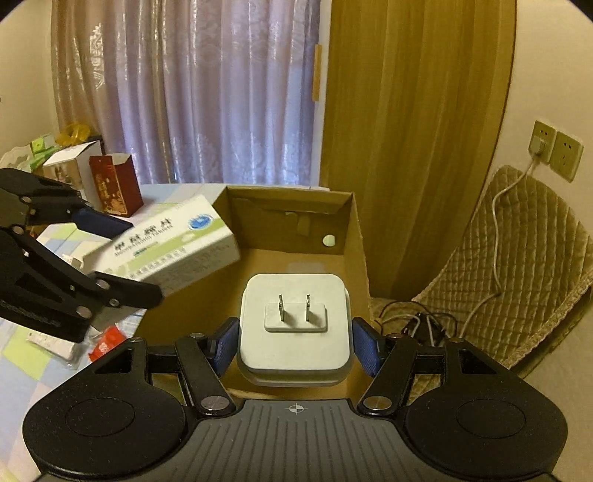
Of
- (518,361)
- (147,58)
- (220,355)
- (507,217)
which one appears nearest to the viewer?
(220,355)

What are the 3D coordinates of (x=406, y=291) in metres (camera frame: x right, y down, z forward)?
(0.398, 0.123, 0.929)

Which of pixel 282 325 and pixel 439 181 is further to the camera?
pixel 439 181

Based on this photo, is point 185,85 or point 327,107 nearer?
point 327,107

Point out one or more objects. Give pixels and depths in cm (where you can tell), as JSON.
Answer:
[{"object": "white plug adapter", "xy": [295, 326], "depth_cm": 11.1}, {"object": "checked tablecloth", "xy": [22, 371]}, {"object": "quilted chair", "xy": [519, 260], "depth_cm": 43.6}, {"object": "red carton", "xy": [117, 185], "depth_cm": 52.0}, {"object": "white carton", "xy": [74, 163], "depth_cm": 47.0}]

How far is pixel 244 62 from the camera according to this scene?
1.120m

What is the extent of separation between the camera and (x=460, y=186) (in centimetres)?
65.8

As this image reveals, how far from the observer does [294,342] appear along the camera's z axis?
10.9 cm

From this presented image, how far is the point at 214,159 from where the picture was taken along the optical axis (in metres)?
1.464

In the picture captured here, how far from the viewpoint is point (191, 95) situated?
121.6 cm

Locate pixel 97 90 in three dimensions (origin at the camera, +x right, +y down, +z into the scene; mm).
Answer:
(-1157, -977, 1113)

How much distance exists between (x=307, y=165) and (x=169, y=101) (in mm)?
844

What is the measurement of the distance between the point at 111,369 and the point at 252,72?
1.445m

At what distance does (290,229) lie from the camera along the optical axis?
0.463m

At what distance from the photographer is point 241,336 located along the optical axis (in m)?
0.112

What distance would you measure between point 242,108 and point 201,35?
47.5 centimetres

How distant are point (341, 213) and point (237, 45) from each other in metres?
1.204

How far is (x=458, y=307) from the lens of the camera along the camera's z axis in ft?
2.125
